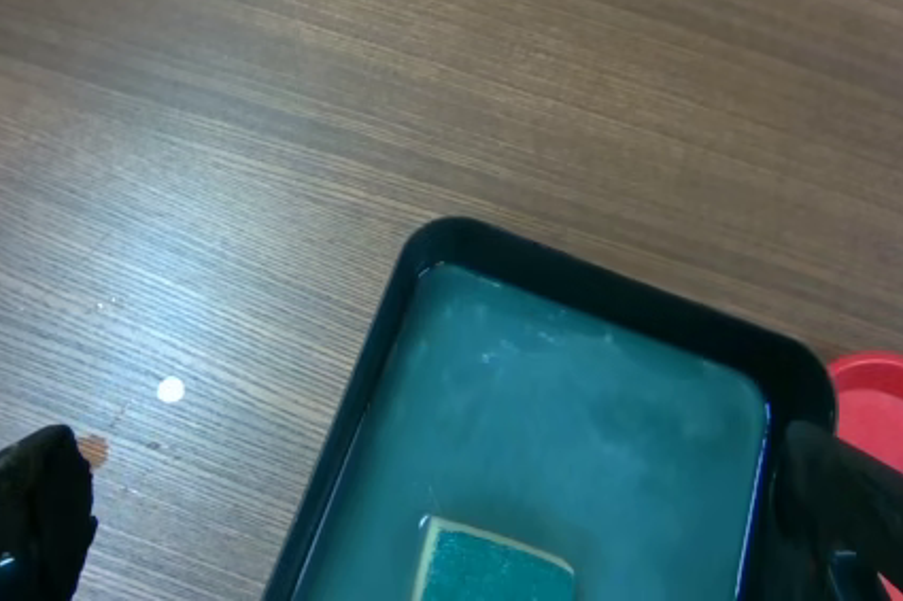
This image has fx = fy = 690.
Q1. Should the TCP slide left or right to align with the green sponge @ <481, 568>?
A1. Right, as far as I can tell.

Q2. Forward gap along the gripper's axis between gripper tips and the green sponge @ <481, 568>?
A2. Estimated 98 millimeters.

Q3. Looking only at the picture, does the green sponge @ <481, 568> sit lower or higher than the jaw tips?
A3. The green sponge @ <481, 568> is lower in the picture.

